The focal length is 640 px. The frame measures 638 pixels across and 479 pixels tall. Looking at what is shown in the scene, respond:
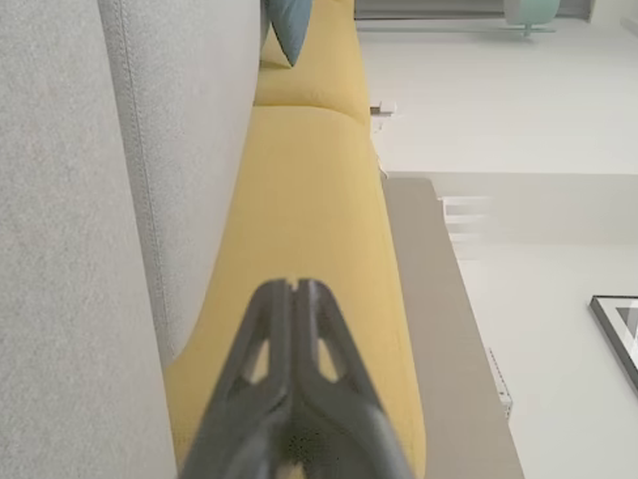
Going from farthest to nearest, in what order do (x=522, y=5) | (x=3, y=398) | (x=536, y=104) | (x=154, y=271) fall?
(x=522, y=5), (x=536, y=104), (x=154, y=271), (x=3, y=398)

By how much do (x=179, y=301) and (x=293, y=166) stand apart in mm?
691

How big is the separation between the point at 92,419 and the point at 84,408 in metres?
0.014

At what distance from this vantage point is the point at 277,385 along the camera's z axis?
0.079m

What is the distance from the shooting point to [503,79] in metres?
2.854

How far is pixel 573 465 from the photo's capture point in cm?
144.4

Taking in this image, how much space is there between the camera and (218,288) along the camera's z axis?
102.0 cm

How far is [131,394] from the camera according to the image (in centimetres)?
41.7

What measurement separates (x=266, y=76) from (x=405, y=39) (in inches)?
67.83

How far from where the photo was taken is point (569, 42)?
132.25 inches

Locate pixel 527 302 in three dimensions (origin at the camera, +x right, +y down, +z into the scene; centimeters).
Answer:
(62.4, 19.1, 194.9)

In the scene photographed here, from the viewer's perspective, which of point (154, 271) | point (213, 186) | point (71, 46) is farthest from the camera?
point (213, 186)

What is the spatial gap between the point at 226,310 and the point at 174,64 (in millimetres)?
426

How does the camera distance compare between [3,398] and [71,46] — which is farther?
[71,46]

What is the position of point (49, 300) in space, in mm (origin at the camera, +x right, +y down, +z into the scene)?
(-123, 28, 284)

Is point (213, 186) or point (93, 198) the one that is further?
point (213, 186)

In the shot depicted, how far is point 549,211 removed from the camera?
7.081ft

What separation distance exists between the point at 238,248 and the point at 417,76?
6.506ft

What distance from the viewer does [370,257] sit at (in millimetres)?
1168

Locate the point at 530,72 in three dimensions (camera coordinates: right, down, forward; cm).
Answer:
(95.6, -75.9, 295.2)

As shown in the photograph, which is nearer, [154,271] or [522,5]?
[154,271]

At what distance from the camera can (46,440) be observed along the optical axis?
11.11 inches

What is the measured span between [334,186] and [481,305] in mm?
798
